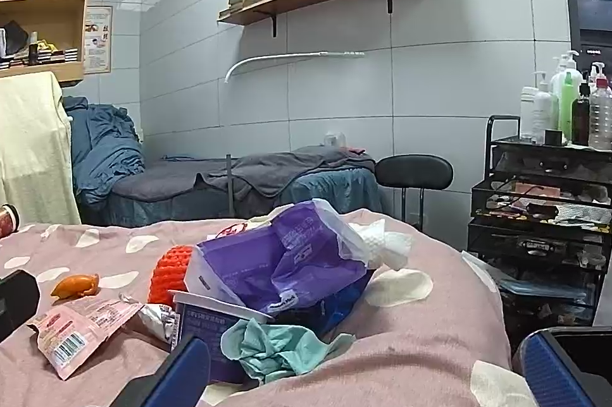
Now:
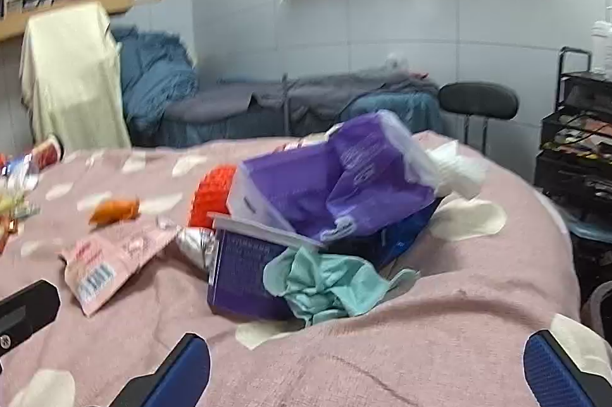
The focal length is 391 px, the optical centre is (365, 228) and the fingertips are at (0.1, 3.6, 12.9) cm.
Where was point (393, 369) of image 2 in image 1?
out of view
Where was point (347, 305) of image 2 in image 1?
[294, 366]
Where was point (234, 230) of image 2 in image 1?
[193, 304]
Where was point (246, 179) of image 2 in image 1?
[201, 260]
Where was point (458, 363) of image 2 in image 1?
out of view
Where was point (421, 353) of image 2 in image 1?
[359, 401]
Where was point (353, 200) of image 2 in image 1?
[294, 276]
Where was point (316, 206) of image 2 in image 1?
[263, 282]
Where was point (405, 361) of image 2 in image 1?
out of view
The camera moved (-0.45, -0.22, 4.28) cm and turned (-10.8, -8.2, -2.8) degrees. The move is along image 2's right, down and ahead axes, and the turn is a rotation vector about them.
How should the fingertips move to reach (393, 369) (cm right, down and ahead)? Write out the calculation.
Match in image 1: out of view, so can't triangulate
Estimated depth ~ 18.0 cm
Right of the camera ~ 1.4 cm
Down from the camera ~ 6.9 cm
From the fingertips = (right, down, depth) - fingertips = (1.4, 6.9, 18.0) - (0.1, 3.6, 12.9) = (1.3, 3.3, 5.1) cm
Would the fingertips close on that exact spot? no
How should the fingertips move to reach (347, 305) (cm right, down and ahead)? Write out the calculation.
Match in image 1: (294, 366)
Lens distortion: too large to triangulate
Estimated depth ~ 23.0 cm
Right of the camera ~ -1.1 cm
Down from the camera ~ 4.7 cm
From the fingertips = (right, down, depth) - fingertips = (-1.1, 4.7, 23.0) - (0.1, 3.6, 12.9) = (-1.2, 1.1, 10.1) cm
Would the fingertips close on that exact spot? no
